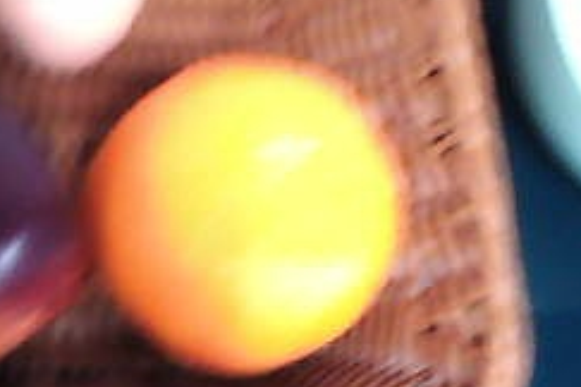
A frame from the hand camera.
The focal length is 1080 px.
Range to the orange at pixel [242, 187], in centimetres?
24.9 cm

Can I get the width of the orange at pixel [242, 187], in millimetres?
76 mm

